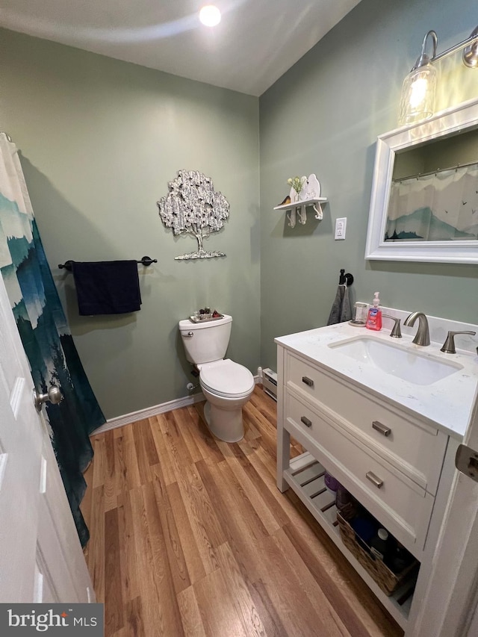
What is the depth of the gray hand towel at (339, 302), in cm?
145.4
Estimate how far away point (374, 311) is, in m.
1.294
